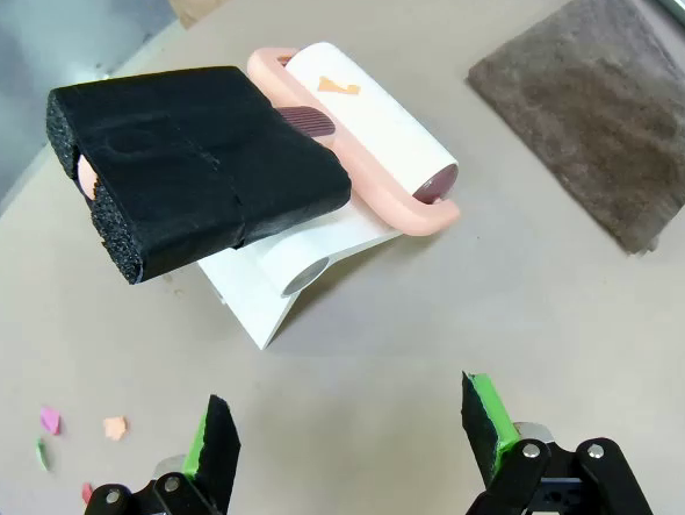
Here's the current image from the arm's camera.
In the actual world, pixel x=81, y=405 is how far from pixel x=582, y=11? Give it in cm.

47.4 cm

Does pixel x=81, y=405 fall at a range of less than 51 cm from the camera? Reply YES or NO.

YES

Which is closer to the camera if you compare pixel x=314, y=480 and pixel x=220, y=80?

Pixel x=220, y=80

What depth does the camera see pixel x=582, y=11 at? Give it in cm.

24.8 cm

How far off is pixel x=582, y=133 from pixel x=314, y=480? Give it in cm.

27.3 cm

